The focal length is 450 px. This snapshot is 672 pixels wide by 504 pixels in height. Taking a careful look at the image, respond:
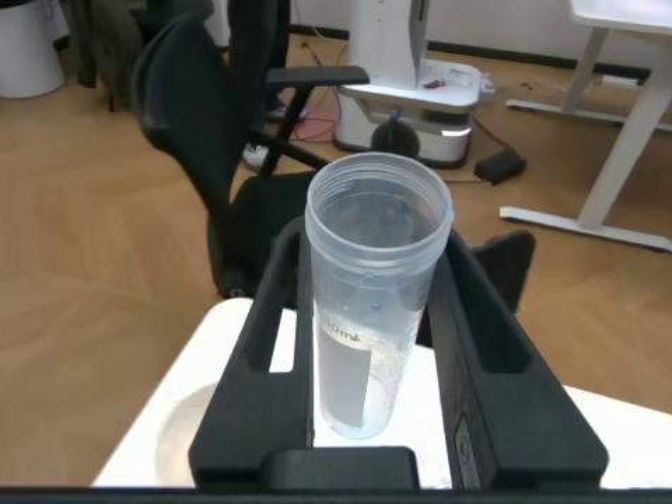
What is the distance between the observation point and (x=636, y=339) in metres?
1.294

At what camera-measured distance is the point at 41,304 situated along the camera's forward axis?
1307mm

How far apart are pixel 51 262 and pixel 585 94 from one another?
2675 millimetres

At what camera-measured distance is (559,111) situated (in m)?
2.290

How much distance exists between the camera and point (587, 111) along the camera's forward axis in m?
2.332

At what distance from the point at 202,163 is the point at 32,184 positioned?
61.54 inches

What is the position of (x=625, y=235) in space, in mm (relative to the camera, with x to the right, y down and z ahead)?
(1008, -56, 1581)

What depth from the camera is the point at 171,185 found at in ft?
5.741

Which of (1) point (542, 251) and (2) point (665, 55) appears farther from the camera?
(1) point (542, 251)

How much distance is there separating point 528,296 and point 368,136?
3.009 ft

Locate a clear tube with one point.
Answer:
(366, 350)

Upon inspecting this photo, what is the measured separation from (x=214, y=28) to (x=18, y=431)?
2536 mm

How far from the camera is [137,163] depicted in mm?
1853

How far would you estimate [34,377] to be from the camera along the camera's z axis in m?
1.137

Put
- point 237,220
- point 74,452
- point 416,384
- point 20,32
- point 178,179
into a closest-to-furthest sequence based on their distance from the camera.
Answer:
point 416,384
point 237,220
point 74,452
point 178,179
point 20,32

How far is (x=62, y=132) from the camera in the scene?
6.585 feet

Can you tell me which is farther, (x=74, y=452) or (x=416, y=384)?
(x=74, y=452)

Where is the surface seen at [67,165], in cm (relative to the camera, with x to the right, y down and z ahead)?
(-109.6, -35.2, 181.8)
